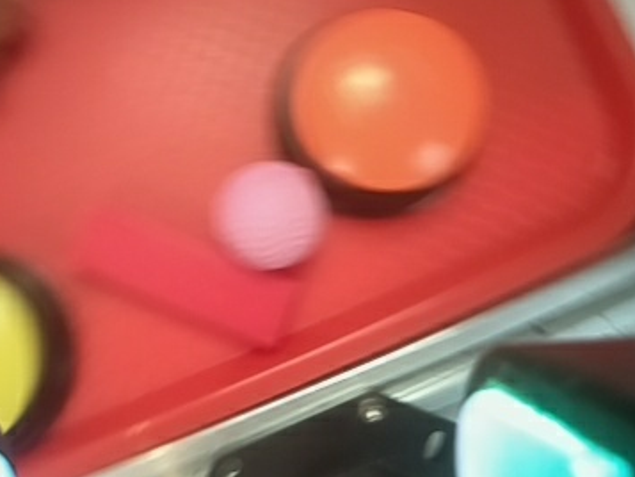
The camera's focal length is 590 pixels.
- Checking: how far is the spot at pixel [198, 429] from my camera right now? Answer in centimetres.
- About 23.3 cm from the camera.
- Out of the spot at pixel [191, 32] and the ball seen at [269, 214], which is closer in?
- It's the ball seen at [269, 214].
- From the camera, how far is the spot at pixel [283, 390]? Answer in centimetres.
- Somewhere near 23.7 cm.
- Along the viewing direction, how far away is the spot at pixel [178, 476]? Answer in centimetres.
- Roughly 23.3 cm from the viewpoint.
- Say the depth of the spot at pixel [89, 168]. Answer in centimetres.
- Looks like 24.9 cm.
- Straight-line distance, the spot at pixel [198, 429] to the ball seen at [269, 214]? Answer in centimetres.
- Estimated: 9.2 cm.
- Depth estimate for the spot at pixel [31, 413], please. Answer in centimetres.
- 21.4 cm from the camera.
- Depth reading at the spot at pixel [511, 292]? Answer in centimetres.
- It's roughly 25.0 cm from the lens.
